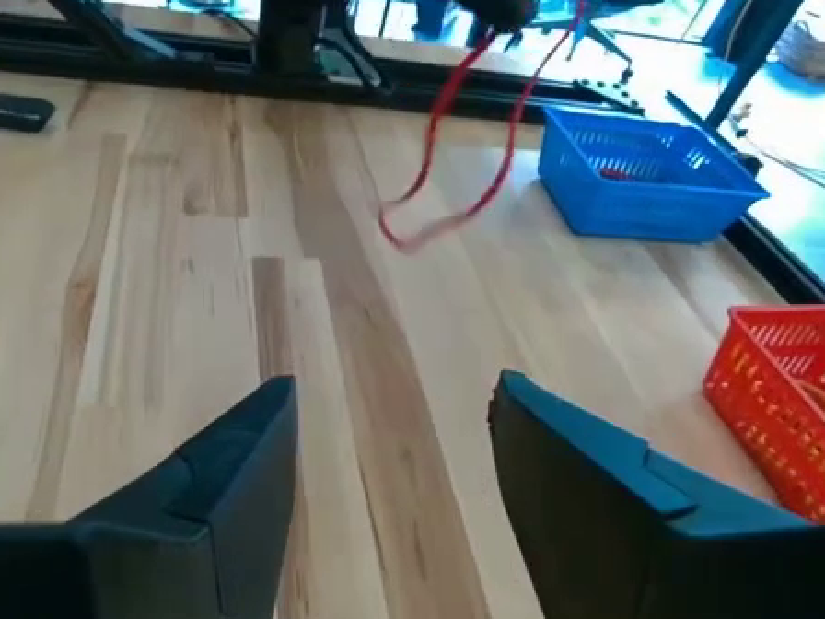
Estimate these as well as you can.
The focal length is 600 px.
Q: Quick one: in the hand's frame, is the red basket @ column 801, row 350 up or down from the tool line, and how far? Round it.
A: down by 0.11 m
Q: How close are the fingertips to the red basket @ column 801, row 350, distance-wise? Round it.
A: 0.38 m
